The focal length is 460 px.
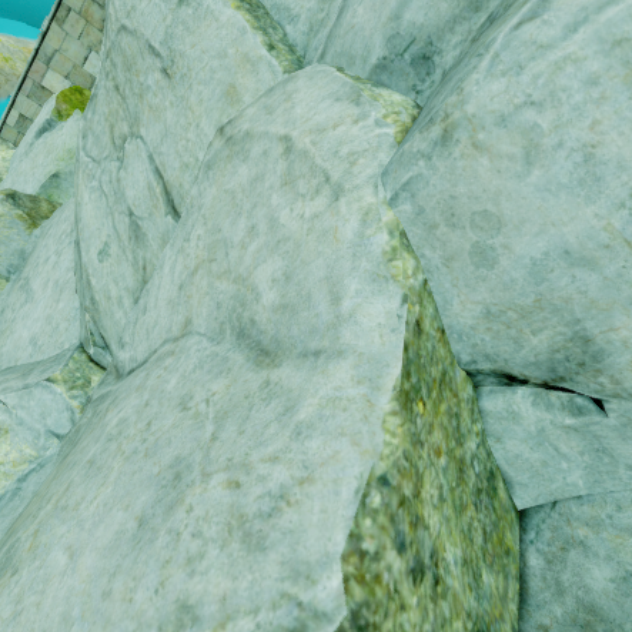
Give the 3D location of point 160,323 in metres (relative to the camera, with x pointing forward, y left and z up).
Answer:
(1.77, 0.62, -0.03)

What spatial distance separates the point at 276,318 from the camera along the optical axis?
1.14m

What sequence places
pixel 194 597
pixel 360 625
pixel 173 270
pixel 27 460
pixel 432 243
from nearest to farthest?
pixel 360 625 < pixel 194 597 < pixel 432 243 < pixel 173 270 < pixel 27 460

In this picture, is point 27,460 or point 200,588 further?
point 27,460

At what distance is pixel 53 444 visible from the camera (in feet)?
9.66

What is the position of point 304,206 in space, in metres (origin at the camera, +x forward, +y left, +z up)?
(1.14, 0.03, 0.28)

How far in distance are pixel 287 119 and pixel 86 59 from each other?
29.6 ft

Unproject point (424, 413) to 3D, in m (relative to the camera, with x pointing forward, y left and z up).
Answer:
(0.93, -0.21, -0.19)

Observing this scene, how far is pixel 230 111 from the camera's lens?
202 cm

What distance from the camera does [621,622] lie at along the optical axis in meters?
0.96

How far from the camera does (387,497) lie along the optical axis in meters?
0.77

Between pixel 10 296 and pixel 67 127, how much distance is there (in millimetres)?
3066

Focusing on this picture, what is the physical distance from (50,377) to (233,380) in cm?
249

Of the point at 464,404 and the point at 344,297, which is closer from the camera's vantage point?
the point at 344,297

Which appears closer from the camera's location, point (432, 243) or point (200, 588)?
point (200, 588)

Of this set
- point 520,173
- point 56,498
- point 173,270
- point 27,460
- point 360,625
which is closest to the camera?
point 360,625

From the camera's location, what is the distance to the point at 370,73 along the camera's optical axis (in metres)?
1.22

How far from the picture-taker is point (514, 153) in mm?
839

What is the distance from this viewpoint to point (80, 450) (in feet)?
4.73

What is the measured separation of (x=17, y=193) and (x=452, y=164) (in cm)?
622

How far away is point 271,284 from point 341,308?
284mm

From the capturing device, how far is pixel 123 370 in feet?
6.67

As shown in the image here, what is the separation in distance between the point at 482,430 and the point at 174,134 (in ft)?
6.50
